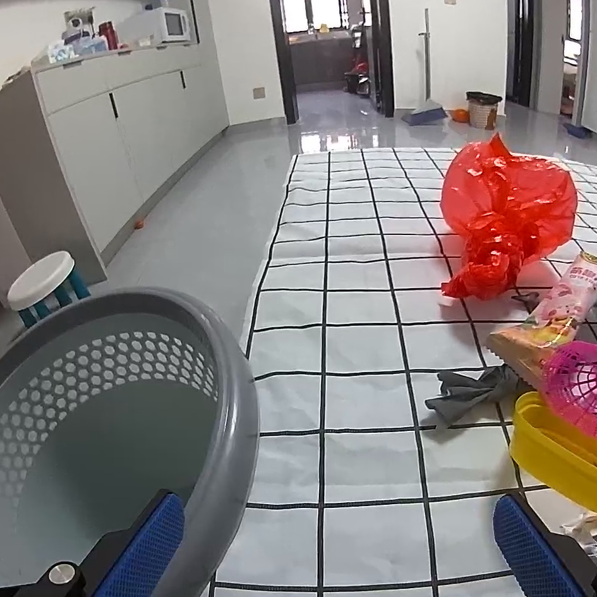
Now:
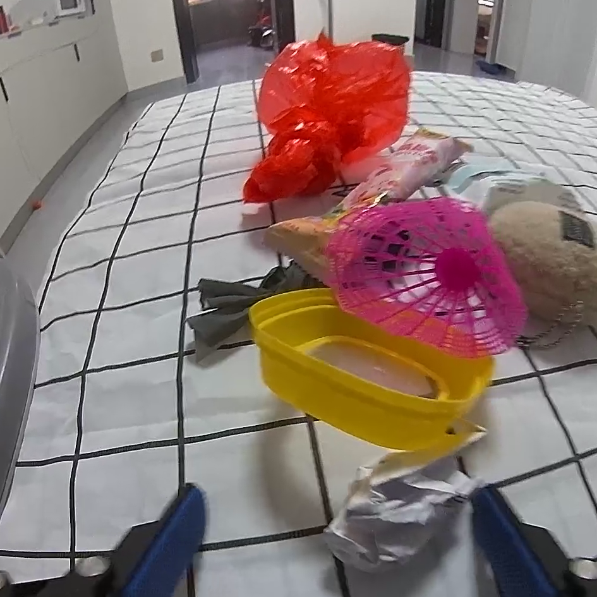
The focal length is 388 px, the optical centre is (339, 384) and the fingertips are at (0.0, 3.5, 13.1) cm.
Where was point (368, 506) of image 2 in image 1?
[589, 549]
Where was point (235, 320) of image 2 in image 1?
[469, 407]
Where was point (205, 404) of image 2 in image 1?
[445, 472]
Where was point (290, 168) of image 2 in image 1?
[494, 278]
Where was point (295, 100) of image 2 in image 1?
[482, 205]
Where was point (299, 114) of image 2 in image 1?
[495, 225]
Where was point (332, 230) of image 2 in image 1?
[543, 347]
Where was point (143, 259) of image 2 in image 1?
[356, 331]
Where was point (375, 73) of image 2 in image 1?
[550, 192]
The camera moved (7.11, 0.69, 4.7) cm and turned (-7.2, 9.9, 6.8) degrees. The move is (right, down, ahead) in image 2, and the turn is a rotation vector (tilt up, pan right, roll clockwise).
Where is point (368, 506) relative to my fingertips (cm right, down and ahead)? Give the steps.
Match in image 1: (589, 549)
Lens distortion: too large to triangulate
Estimated depth ≈ 8.8 cm
Right of the camera = (x - centre x) * depth / focal length = (368 - 339) * 8.8 / 388 = 0.7 cm
Down from the camera = (y - centre y) * depth / focal length = (506 - 384) * 8.8 / 388 = 2.8 cm
From the fingertips = (right, down, depth) - fingertips = (0.7, 2.8, 8.8) - (0.0, 3.5, 13.1) = (0.7, -0.7, -4.3) cm
Between the fingers? maybe
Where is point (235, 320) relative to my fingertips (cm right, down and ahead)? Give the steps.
Match in image 1: (469, 407)
Lens distortion: small
With the camera's turn undone = (469, 407) rotated by (7.2, -9.9, -6.8) degrees = (397, 347)
Shift in x = 397 - 235 = 162 px
Pixels from centre = 397 - 339 = 58 px
Depth = (focal length * move right - pixels from centre * move ahead) / shift = (388 * 7.11 - 58 * 4.7) / 162 = (2758.68 - 272.6) / 162 = 2486.08 / 162 = 15.3 cm
Right of the camera ≈ -4.3 cm
Down from the camera ≈ -2.6 cm
From the fingertips = (right, down, depth) - fingertips = (-4.3, -2.6, 15.3) - (0.0, 3.5, 13.1) = (-4.3, -6.1, 2.2) cm
Between the fingers? no
